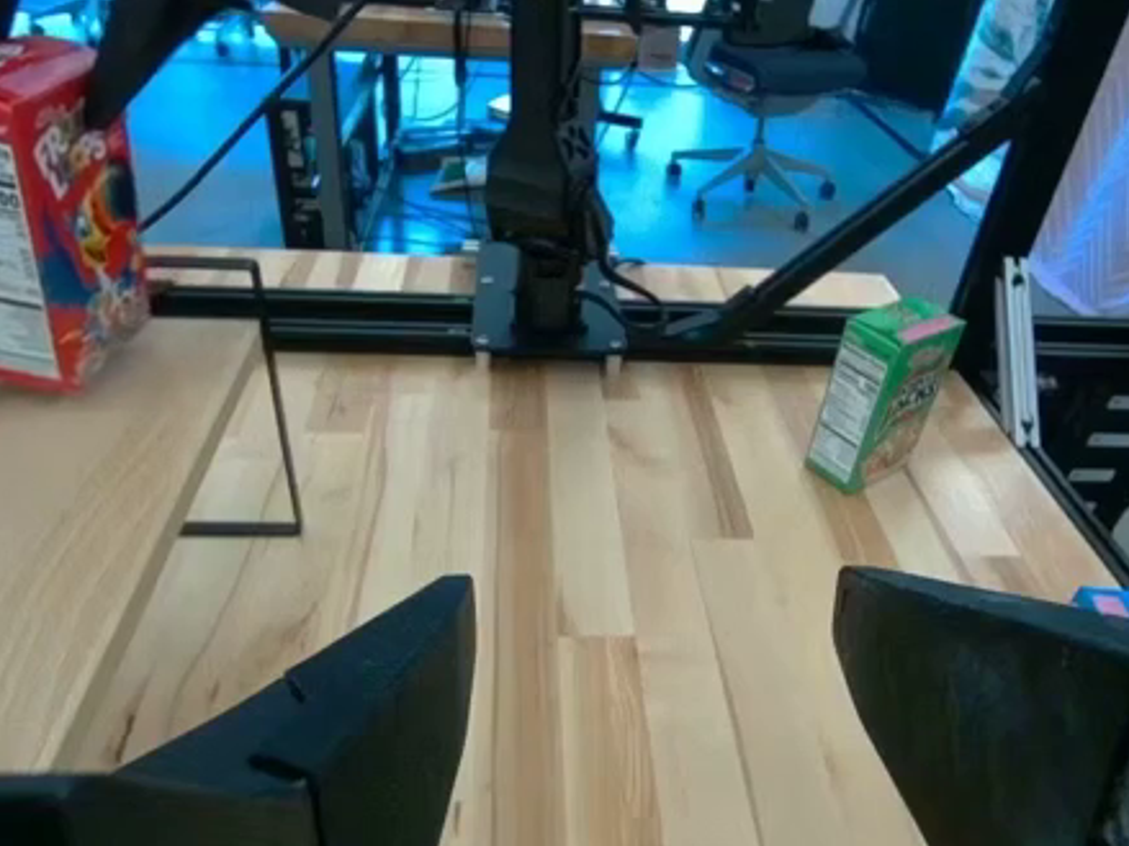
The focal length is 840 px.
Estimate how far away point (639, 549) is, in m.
0.53
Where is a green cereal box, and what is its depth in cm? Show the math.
Location: (896, 351)
Endpoints: (839, 487), (916, 299)
Size in the image = √((916 − 839)² + (487 − 299)²) = 203 px
Real size ≈ 13.7 cm
Distance = focal length × real size / size in the image = 840 × 13.7 / 203 = 56.7 cm
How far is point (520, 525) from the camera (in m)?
0.54
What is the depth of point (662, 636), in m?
0.48
